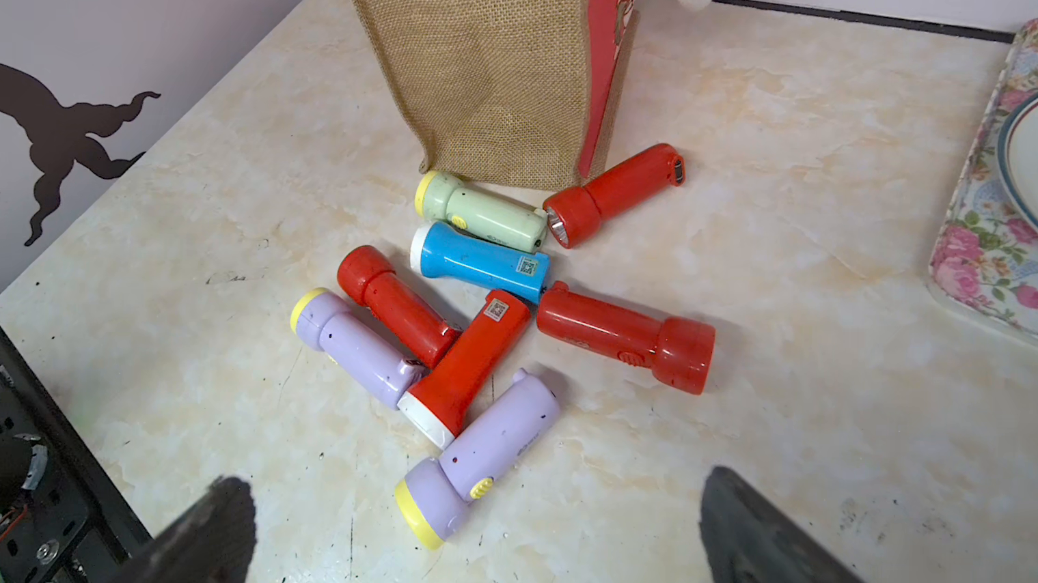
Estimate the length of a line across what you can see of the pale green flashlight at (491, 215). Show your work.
Actual span ≈ 12.3 cm
Endpoints: (418, 188), (544, 235)
Span in the image = sqrt((544 - 418)^2 + (235 - 188)^2) = 134 px
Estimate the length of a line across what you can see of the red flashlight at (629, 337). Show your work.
Actual span ≈ 12.1 cm
Endpoints: (538, 310), (711, 362)
Span in the image = sqrt((711 - 538)^2 + (362 - 310)^2) = 181 px
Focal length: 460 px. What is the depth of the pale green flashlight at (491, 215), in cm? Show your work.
Distance = focal length * actual span / span in the image = 460 * 12.3 / 134 = 42.2 cm
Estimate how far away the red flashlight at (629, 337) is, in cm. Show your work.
Distance = focal length * actual span / span in the image = 460 * 12.1 / 181 = 30.8 cm
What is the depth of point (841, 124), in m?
0.409
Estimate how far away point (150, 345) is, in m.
0.463
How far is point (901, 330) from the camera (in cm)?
31.8
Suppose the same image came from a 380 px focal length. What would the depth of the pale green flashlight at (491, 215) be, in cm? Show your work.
Distance = focal length * actual span / span in the image = 380 * 12.3 / 134 = 34.9 cm
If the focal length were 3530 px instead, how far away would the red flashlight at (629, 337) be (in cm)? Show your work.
Distance = focal length * actual span / span in the image = 3530 * 12.1 / 181 = 236.0 cm
